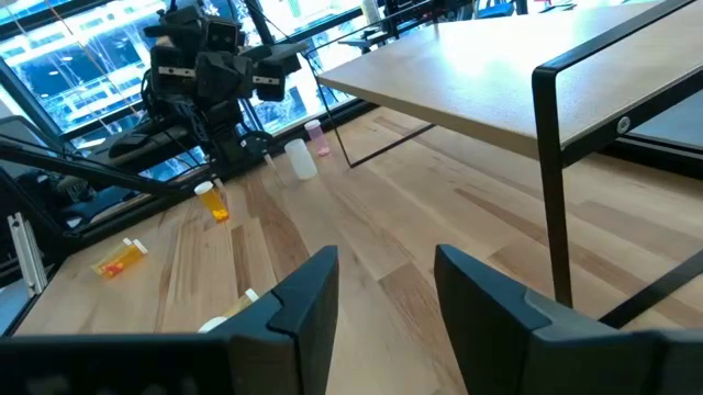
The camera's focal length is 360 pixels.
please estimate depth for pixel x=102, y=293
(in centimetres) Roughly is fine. 49cm
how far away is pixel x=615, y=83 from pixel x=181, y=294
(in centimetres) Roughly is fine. 45cm
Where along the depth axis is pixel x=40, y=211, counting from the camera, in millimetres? 620mm
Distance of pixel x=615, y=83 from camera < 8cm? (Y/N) N
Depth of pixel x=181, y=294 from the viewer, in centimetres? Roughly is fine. 42cm
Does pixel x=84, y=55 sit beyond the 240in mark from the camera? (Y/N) N
